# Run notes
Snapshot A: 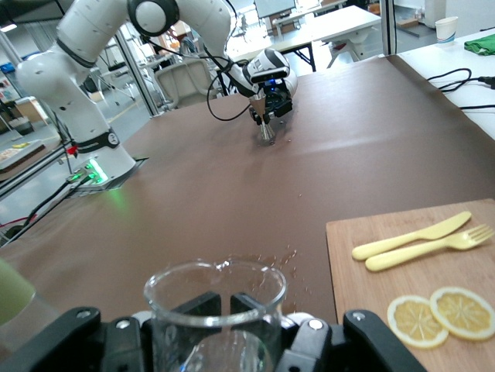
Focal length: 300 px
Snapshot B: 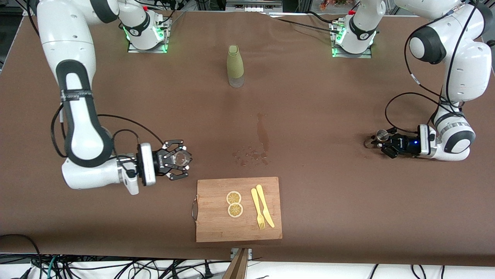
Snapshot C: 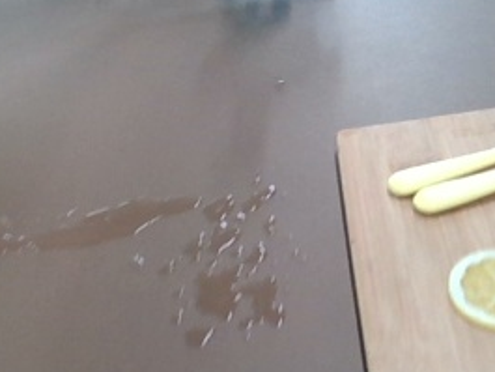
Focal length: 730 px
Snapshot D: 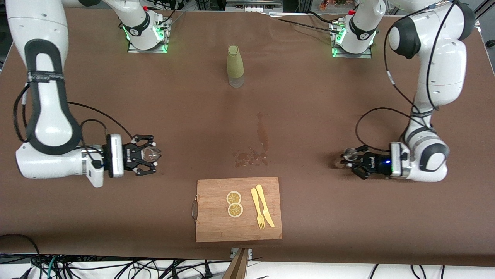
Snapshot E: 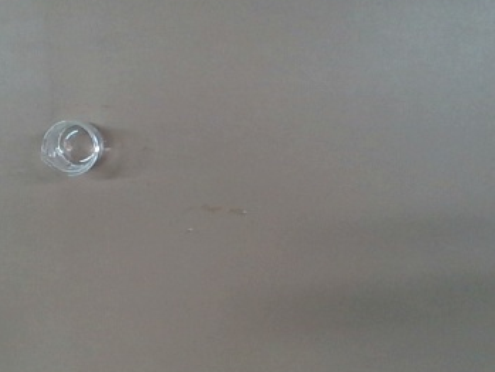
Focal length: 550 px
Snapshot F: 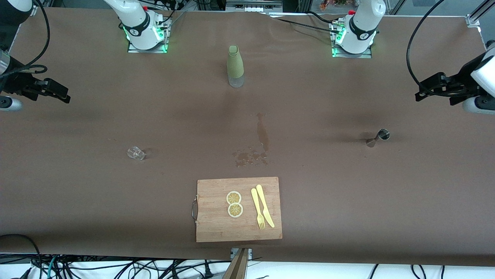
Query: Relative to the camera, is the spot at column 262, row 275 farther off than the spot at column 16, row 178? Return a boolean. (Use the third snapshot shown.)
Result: false
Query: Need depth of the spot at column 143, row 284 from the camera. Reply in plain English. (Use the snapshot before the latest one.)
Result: 54.9 cm, roughly.
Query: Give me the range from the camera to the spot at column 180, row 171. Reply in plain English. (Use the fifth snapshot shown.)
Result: 53.8 cm or so.
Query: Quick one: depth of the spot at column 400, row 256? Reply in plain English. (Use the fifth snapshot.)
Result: Maybe 57.9 cm.
